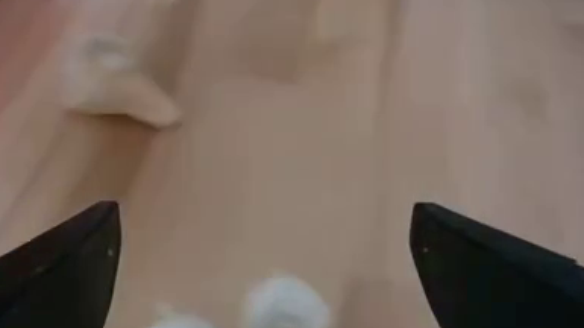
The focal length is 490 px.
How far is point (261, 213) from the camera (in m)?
0.237
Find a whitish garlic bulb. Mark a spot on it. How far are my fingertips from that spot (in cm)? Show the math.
Where the fingertips would meet: pixel (273, 228), depth ~ 11.0 cm
Whitish garlic bulb: pixel (287, 318), depth ~ 19.6 cm
Ahead = object depth - fingertip depth = 19.6 - 11.0 = 8.6 cm
Right of the fingertips ~ 1.4 cm
Down from the fingertips ~ 5.1 cm
Straight-line distance = sqrt(ahead**2 + right**2 + down**2) = sqrt(8.6**2 + 1.4**2 + 5.1**2) = 10.1 cm
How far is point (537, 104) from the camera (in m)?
0.277
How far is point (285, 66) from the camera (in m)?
0.295
